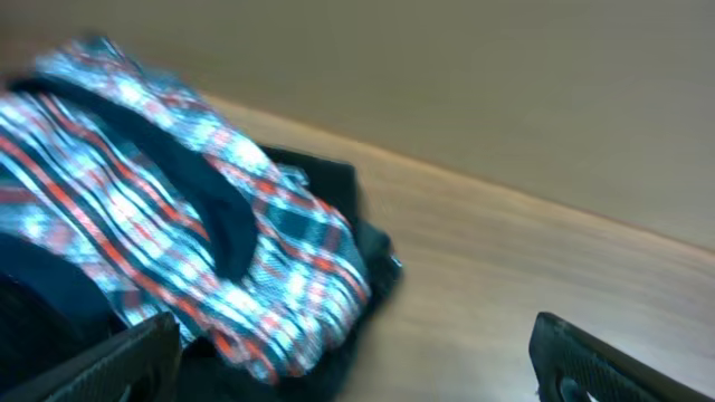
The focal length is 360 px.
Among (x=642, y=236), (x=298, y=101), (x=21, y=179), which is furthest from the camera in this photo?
(x=642, y=236)

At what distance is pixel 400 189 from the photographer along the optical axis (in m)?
0.39

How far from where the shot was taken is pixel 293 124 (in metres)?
0.39

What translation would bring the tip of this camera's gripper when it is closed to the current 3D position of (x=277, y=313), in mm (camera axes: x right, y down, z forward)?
(-43, 27, 104)

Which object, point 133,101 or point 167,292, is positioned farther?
point 133,101

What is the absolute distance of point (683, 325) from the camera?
40.0 cm

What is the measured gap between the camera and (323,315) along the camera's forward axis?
21.1 centimetres

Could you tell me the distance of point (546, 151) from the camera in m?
0.35

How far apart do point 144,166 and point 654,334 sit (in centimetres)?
50.7

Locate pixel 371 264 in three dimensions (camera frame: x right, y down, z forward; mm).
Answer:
(11, 51, 299)

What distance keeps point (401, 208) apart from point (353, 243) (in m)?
0.14

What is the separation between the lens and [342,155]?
0.39 m

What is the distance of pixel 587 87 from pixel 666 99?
6.1cm

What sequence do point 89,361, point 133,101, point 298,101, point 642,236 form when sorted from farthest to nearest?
point 642,236 → point 298,101 → point 133,101 → point 89,361

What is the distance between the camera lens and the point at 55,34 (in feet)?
1.09

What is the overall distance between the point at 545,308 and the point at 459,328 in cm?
10.2

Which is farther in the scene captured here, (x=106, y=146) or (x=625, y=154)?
(x=625, y=154)

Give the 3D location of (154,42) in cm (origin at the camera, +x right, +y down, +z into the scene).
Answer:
(-18.3, -14.3, 32.3)

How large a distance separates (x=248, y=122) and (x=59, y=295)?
0.23 metres

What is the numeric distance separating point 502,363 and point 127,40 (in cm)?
45.4

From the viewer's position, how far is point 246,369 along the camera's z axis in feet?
0.67

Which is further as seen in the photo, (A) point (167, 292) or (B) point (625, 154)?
(B) point (625, 154)

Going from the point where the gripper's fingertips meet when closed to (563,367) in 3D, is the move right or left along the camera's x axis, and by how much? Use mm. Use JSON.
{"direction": "right", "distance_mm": 47}

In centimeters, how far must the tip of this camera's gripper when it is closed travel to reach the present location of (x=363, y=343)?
23.6

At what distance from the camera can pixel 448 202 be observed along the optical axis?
394 mm

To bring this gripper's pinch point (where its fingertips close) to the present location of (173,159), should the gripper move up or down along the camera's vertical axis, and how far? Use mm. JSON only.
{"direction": "up", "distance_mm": 61}

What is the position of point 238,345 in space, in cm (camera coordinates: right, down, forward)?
(-6.4, 7.7, 19.4)
